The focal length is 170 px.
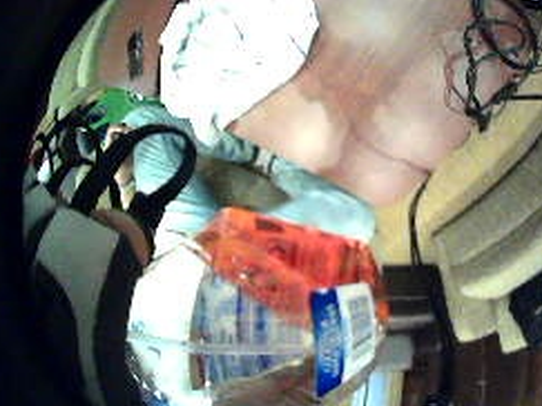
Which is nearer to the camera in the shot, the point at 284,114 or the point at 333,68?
the point at 333,68

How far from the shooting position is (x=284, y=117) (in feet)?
0.87

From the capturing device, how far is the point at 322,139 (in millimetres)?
270

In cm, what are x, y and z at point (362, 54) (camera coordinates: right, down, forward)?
(11.7, -20.3, 15.5)

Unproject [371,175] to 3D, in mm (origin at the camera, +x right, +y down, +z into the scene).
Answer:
(182, -51, 273)

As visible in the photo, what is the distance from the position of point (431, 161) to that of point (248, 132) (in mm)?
340

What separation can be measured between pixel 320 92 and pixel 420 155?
19.9cm

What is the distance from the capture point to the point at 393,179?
0.850 feet

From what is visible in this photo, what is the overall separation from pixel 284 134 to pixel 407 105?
21.1cm

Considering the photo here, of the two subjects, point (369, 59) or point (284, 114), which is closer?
point (369, 59)

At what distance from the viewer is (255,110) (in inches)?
10.71

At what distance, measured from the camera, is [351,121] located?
231 mm

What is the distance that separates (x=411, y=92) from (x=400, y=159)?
0.378ft

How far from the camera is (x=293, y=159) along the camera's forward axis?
1.040 ft

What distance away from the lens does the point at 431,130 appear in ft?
0.58

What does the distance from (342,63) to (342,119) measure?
0.09 meters

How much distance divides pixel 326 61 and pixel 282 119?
0.393 feet

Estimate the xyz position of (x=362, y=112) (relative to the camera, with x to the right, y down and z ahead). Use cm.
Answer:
(13.7, -14.0, 21.4)

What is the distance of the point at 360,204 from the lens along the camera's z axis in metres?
0.32

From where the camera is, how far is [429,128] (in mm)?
177
